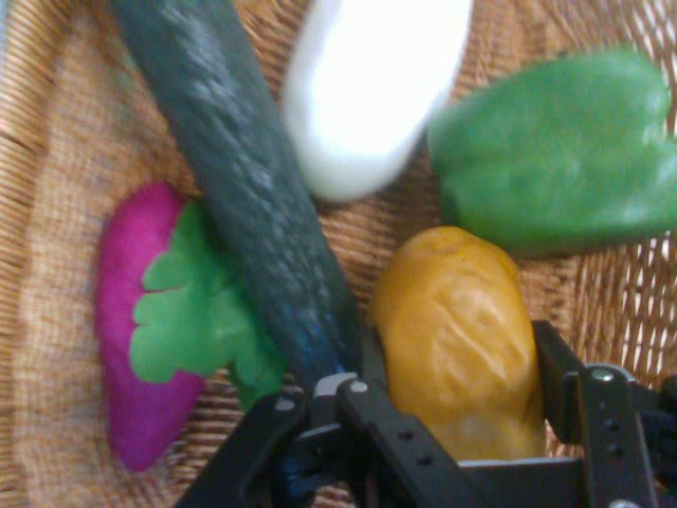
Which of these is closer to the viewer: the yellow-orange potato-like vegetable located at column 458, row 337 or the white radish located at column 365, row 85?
The yellow-orange potato-like vegetable.

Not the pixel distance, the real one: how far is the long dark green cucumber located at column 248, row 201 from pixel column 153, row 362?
7.9 centimetres.

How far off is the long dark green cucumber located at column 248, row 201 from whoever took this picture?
19.8 centimetres.

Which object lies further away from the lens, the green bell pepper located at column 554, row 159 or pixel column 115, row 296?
Pixel column 115, row 296.

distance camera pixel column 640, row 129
18.4 centimetres.

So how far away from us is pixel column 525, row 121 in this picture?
20.2 centimetres.

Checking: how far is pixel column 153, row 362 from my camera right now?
23.6 centimetres.

